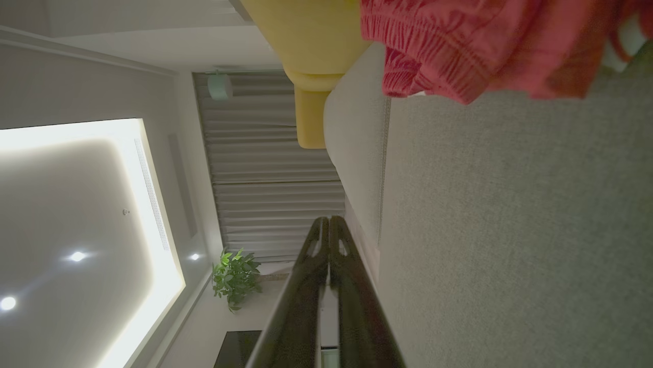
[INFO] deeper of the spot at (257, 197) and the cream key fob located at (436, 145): Cream key fob not found.
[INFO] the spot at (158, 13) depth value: 1.4 meters.
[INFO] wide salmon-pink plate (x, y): Wide salmon-pink plate not visible.
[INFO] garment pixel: (459, 45)
